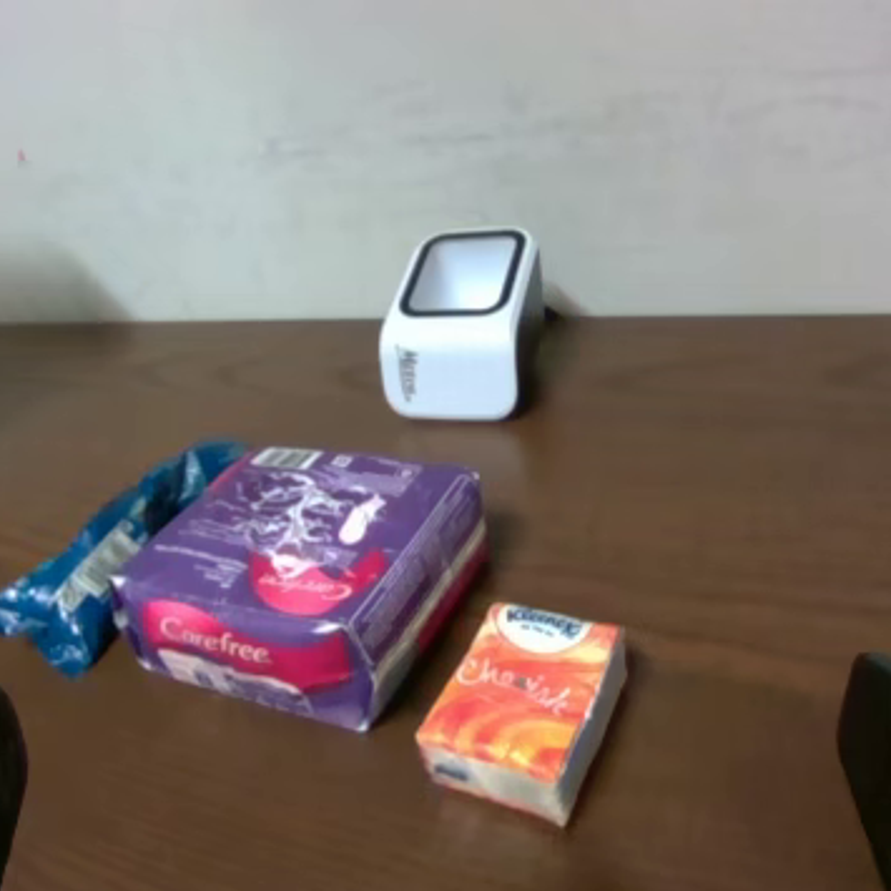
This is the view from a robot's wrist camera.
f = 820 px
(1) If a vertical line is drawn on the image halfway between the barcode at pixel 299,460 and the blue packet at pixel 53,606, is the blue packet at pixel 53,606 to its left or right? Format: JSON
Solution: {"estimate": "left"}
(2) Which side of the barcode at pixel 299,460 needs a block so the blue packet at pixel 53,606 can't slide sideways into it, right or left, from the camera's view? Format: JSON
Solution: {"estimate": "left"}
